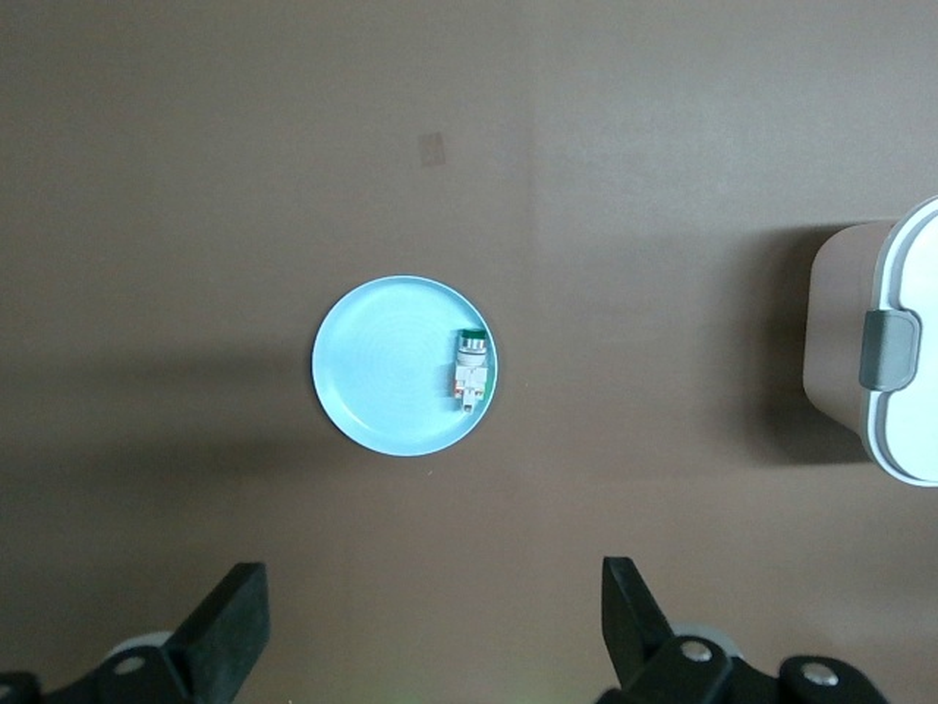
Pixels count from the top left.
Prompt: Any idea how wide the blue plate located at [386, 341] is in centimeters?
Response: around 18.4 centimeters

